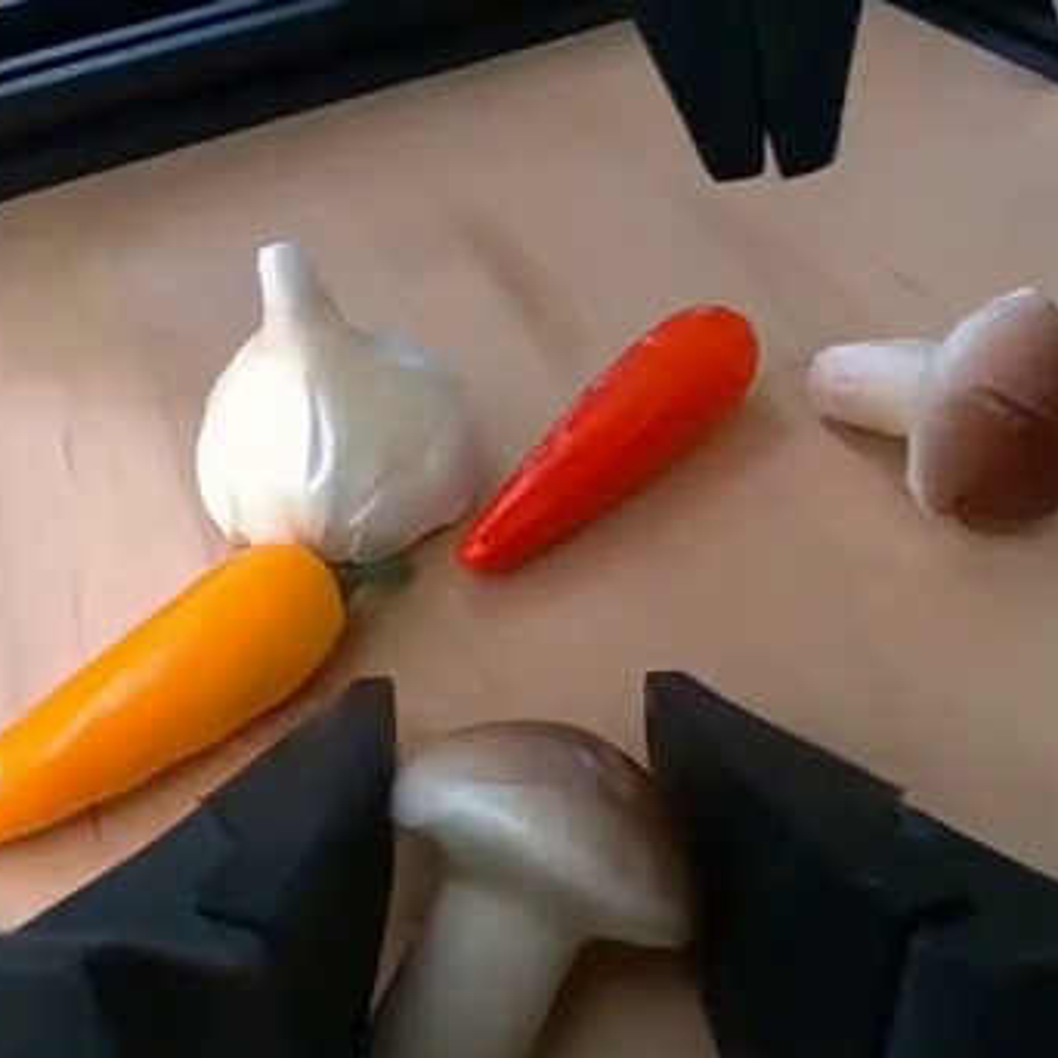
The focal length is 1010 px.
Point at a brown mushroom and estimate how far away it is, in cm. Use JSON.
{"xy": [997, 403], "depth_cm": 11.1}
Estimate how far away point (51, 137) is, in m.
0.21
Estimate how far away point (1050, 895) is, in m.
0.06
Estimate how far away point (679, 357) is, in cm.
13.4
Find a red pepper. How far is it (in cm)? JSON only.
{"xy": [610, 434], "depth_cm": 12.9}
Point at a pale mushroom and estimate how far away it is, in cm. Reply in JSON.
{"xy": [515, 883], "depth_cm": 8.3}
